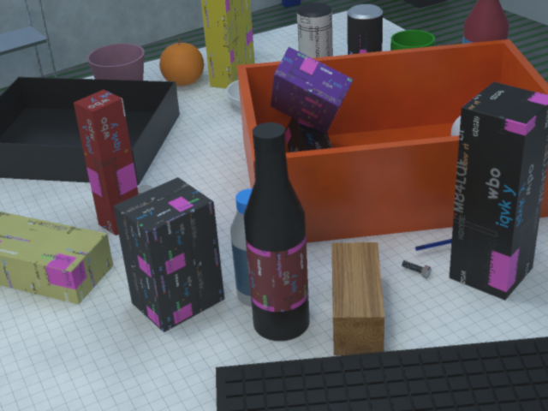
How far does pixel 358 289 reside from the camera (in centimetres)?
87.3

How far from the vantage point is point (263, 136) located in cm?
77.8

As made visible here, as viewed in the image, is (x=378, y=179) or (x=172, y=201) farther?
(x=378, y=179)

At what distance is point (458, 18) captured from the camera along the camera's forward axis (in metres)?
3.752

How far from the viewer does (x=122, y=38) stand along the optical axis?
11.902ft

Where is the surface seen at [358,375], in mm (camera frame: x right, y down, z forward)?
(80, 161, 820)

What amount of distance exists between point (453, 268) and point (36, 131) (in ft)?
2.234

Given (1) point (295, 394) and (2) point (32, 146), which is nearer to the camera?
(1) point (295, 394)

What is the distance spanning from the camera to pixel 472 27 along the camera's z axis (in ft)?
3.980

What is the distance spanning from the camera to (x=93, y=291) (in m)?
0.975

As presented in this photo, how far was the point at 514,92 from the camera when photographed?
86.1 cm

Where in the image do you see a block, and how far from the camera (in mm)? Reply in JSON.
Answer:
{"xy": [357, 299], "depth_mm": 861}

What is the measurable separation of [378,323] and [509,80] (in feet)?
1.635

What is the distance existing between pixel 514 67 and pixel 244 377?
0.595m

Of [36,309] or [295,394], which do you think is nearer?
[295,394]

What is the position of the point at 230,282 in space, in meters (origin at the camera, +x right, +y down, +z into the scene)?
(-0.049, 0.087, 0.976)

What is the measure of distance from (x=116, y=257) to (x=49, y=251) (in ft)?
0.297

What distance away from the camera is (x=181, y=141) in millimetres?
1253
